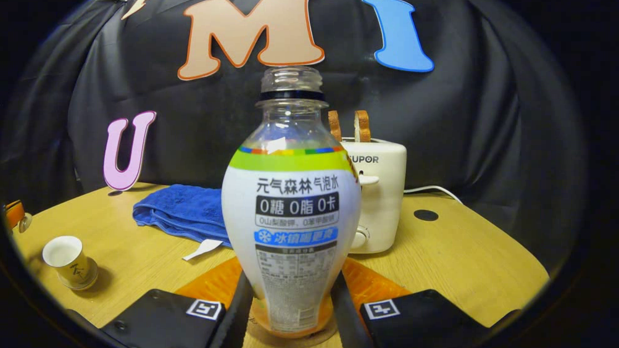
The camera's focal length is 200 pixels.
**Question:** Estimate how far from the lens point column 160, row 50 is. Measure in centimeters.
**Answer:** About 36.2 cm.

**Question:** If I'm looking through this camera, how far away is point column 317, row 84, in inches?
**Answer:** Point column 317, row 84 sits about 3.0 in away.

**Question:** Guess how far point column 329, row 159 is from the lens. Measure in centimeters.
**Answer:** About 7.0 cm from the camera.

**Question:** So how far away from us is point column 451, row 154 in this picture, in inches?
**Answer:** Roughly 16.9 in.

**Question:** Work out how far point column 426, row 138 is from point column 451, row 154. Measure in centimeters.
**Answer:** They're about 9.5 cm apart.

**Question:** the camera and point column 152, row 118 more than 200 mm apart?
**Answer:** Yes

